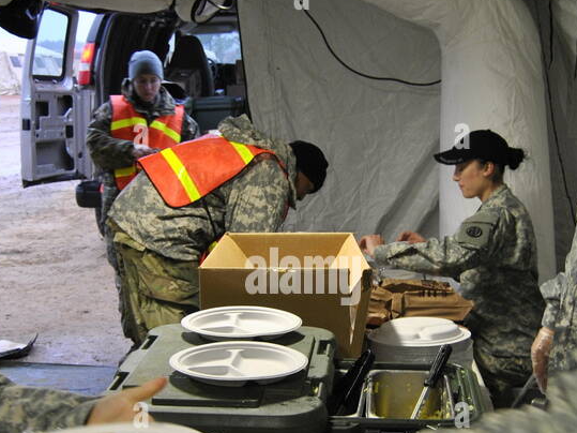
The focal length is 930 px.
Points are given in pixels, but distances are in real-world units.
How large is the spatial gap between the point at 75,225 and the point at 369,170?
5.63m

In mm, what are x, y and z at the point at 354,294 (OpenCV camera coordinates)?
(227, 267, 3175)

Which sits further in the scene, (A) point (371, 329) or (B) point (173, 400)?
(A) point (371, 329)

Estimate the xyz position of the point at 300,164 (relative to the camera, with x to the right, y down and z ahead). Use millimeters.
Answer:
(68, -286, 5345)

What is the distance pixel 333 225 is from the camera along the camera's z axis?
7562mm

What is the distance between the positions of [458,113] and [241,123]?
141 cm

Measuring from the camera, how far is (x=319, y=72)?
297 inches

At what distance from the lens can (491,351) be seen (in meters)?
4.56

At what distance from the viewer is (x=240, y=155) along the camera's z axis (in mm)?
4975

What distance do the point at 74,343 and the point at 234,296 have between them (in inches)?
173

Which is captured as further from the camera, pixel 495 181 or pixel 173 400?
pixel 495 181

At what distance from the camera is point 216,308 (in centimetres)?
307

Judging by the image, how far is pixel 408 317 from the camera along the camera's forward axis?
387 cm

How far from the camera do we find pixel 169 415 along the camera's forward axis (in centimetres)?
210

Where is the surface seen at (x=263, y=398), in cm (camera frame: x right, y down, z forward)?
(-6, 43, 219)

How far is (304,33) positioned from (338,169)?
1.09 m

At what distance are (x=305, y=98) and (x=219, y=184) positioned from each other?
279 cm

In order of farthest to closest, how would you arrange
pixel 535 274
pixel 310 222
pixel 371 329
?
pixel 310 222, pixel 535 274, pixel 371 329

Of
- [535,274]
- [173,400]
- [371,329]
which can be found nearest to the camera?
[173,400]

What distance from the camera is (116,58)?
1195cm

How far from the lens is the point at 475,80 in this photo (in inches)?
222

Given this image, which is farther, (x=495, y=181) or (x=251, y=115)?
(x=251, y=115)

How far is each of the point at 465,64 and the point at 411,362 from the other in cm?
301
